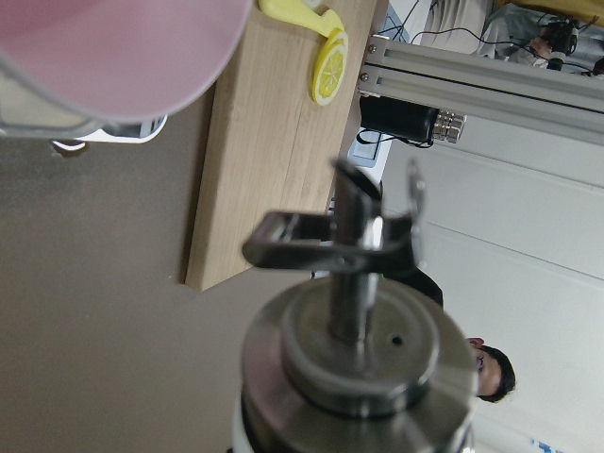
**Question:** I want to know how far the spot at pixel column 320, row 406 is from the camera. I need it in m. Return JSON.
**Answer:** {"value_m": 0.160}

**Question:** Report the point-to-point distance between the spot at pixel column 465, row 240 and the spot at pixel column 400, row 414. I need it in m. Return JSON.
**Answer:** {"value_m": 2.352}

**Question:** Tell me how far into the scene the spot at pixel column 489, row 90 sits, measured from the camera. I need it in m. Return JSON.
**Answer:** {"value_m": 0.482}

**Question:** Find the distance between the spot at pixel column 256, row 343 and the camera. I need it in m. Return JSON.
**Answer:** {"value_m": 0.186}

**Question:** Please compare the spot at pixel column 400, row 414 and the spot at pixel column 465, row 240 and say which is nearer to the camera. Return JSON.
**Answer:** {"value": "spot at pixel column 400, row 414"}

**Question:** If I'm looking through this camera, how far away is the spot at pixel column 115, row 233? I need it in m. Return JSON.
**Answer:** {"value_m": 0.266}

